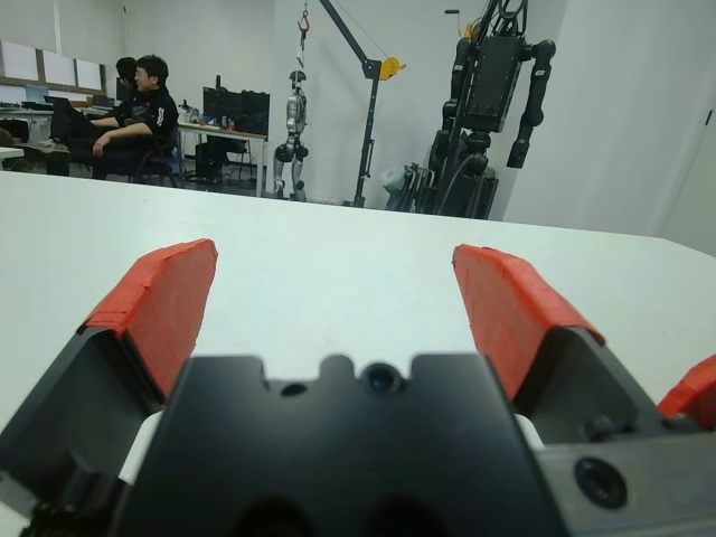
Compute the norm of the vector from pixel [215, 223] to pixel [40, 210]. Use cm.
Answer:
21
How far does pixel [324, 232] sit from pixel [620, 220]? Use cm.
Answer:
243
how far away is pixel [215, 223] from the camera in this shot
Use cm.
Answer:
49
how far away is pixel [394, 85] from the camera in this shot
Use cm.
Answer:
250
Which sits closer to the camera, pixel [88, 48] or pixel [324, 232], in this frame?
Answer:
pixel [324, 232]
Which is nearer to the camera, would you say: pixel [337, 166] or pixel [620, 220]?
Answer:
pixel [620, 220]
